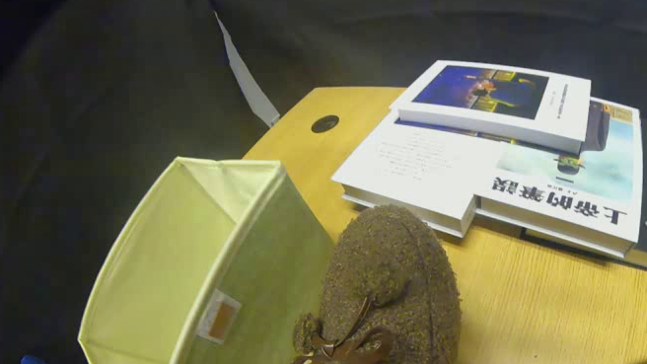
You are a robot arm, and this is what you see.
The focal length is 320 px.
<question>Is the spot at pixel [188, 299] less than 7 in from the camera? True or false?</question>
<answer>False.</answer>
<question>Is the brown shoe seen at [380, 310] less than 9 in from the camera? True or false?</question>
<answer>True.</answer>
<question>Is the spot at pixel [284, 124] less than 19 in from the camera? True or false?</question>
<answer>False.</answer>
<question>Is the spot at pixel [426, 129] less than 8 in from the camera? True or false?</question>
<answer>False.</answer>
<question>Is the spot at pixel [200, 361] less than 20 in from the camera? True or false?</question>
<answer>True.</answer>
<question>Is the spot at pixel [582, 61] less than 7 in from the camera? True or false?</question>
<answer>False.</answer>
